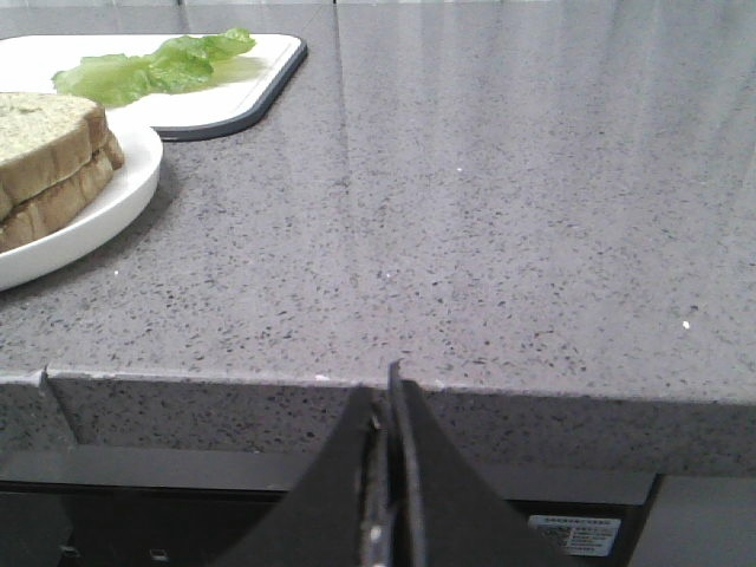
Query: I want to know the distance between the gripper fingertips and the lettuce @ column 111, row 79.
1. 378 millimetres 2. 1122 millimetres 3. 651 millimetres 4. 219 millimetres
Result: 1
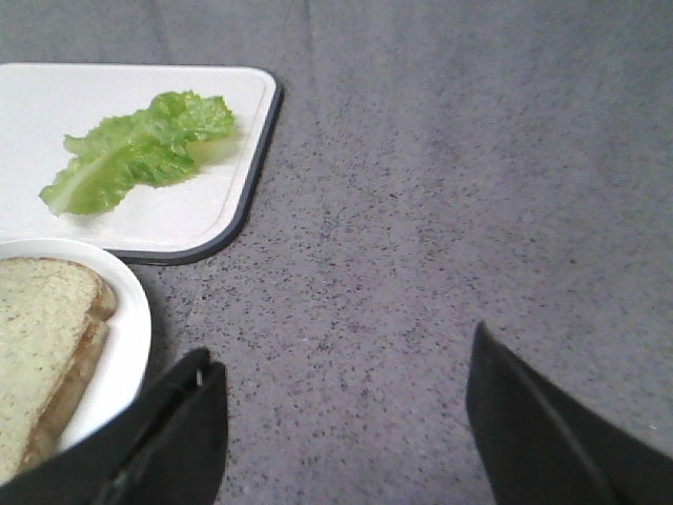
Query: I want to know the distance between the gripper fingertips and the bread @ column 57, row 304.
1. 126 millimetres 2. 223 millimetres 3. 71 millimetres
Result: 2
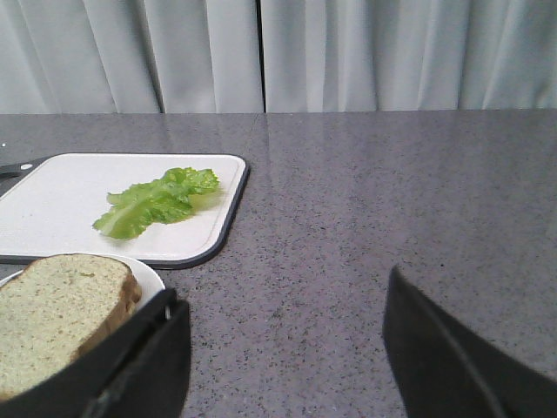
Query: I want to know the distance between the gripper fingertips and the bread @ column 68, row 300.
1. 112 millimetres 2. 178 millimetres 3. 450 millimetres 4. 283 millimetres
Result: 4
